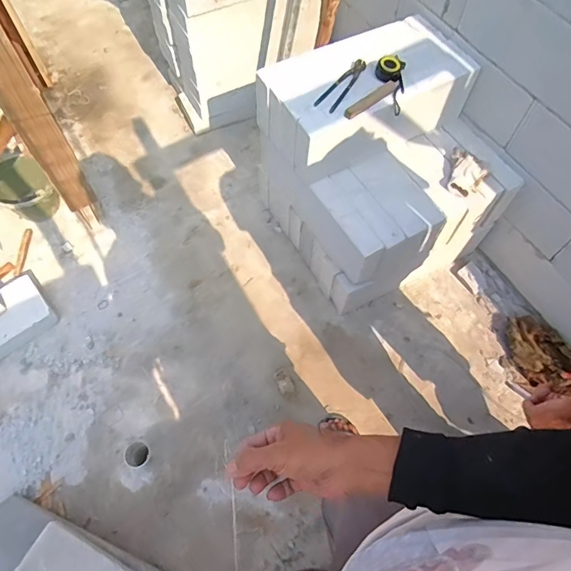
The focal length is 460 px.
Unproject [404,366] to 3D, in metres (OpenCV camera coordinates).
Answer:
(0.399, 0.269, 1.527)

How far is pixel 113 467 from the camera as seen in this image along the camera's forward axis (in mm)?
1376

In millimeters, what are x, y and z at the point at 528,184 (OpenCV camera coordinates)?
(725, -301, 1363)

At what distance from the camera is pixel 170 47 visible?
67.99 inches

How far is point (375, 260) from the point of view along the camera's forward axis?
132.8 cm

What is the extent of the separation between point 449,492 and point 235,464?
217 mm

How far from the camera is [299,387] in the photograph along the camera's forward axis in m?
1.502

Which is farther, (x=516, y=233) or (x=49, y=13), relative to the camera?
(x=49, y=13)

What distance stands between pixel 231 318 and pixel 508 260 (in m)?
0.976

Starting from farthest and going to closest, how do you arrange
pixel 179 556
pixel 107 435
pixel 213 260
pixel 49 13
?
pixel 49 13 > pixel 213 260 > pixel 107 435 > pixel 179 556

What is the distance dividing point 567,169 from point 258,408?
1131 mm

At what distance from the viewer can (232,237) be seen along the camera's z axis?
1712mm

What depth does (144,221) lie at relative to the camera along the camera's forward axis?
1.733m

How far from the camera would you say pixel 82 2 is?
2.179 meters

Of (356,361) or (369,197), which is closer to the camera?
(369,197)

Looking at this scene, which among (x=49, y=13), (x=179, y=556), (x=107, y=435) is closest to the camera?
(x=179, y=556)

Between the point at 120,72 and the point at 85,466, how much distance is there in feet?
5.320

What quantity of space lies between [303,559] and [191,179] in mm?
1376

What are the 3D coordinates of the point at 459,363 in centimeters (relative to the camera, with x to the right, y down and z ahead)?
(58.1, 26.2, 153.0)

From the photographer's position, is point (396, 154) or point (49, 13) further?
point (49, 13)

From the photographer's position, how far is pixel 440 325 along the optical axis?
159.4 cm

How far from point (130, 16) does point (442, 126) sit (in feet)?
5.444

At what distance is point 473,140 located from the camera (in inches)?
56.08
